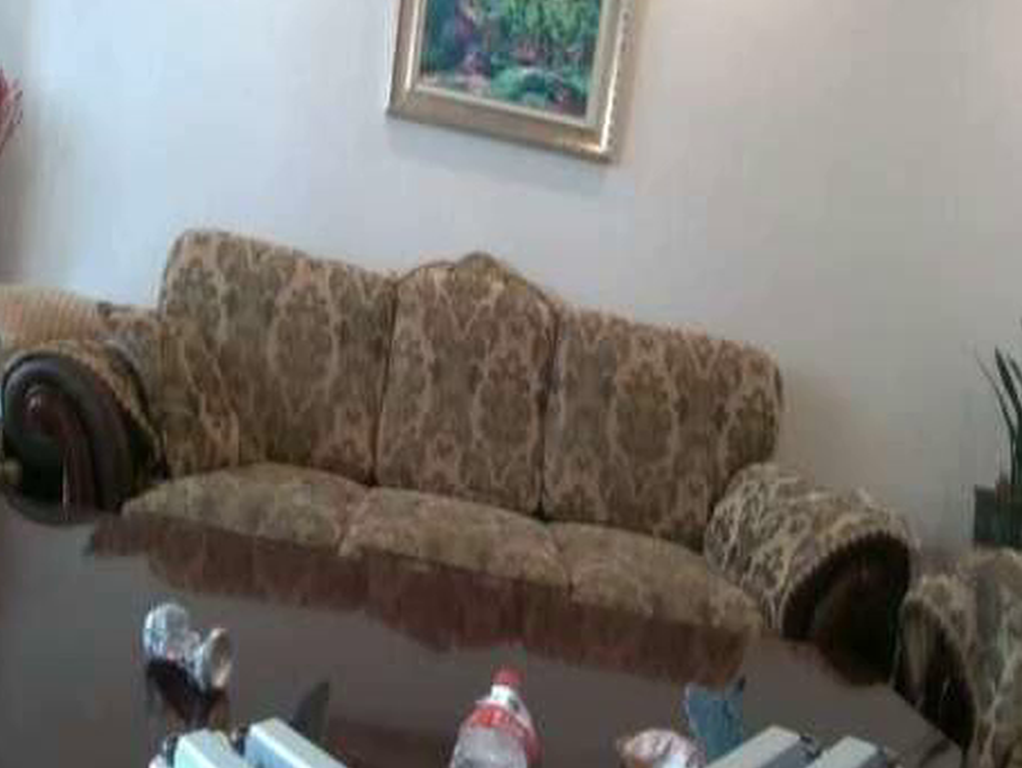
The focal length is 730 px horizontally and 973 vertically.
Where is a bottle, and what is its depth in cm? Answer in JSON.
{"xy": [496, 746], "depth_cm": 76.9}
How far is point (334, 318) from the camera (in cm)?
238.0
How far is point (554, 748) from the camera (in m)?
0.89
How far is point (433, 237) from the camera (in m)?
2.66
